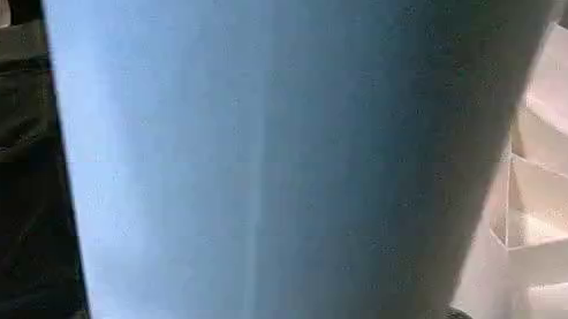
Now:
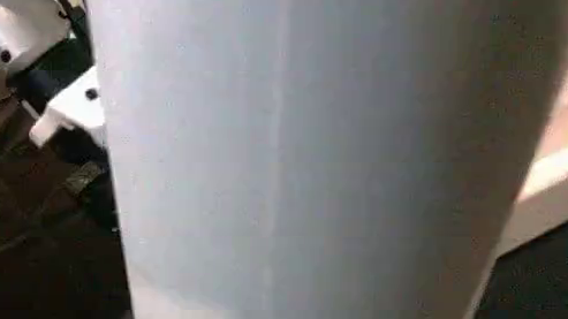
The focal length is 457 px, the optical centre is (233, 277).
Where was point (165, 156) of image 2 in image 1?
moved
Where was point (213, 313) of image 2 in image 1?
moved
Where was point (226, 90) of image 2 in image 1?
out of view
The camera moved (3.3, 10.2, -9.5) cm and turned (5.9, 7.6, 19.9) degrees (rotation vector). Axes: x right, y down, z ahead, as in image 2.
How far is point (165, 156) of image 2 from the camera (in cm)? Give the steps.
Match in image 1: it moved, so can't triangulate
Depth by eye ≈ 4.6 cm
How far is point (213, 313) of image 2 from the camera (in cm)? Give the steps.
Match in image 1: it moved, so can't triangulate
Depth by eye ≈ 5.2 cm
